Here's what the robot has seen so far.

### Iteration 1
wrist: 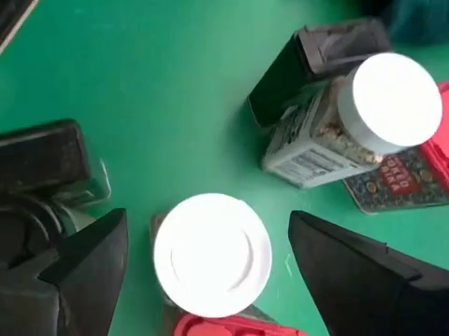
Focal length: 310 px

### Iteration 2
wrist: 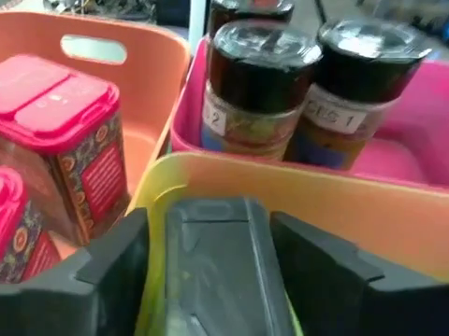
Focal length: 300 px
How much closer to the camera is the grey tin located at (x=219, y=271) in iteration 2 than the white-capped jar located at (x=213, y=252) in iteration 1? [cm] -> 3.4 centimeters
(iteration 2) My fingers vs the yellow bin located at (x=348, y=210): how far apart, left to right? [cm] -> right by 6.4 centimeters
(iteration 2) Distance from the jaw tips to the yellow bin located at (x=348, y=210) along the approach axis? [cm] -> 2.6 centimeters
